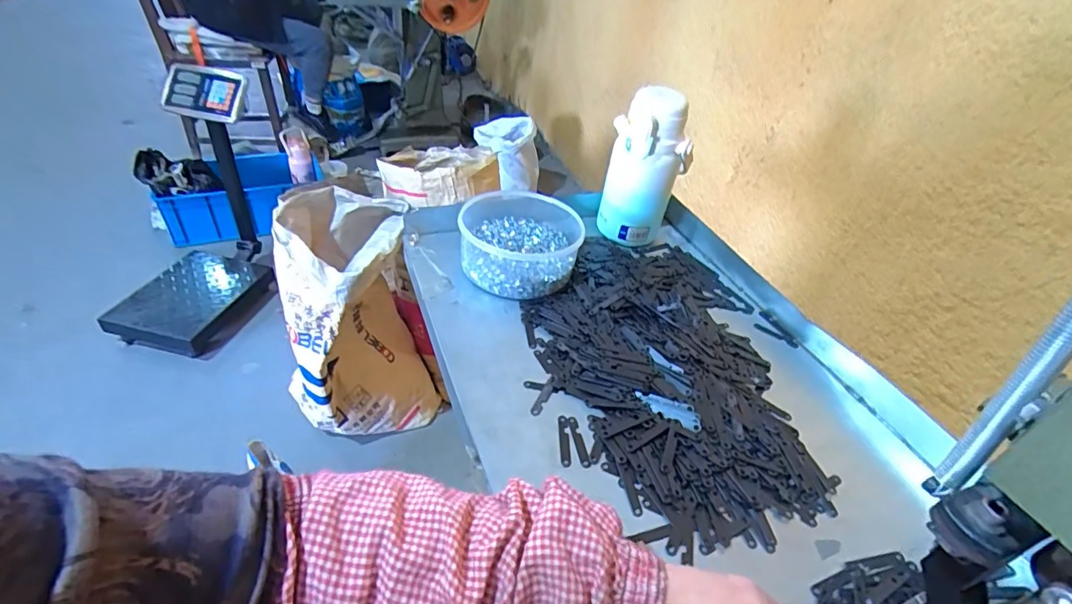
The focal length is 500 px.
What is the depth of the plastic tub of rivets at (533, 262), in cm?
63.8
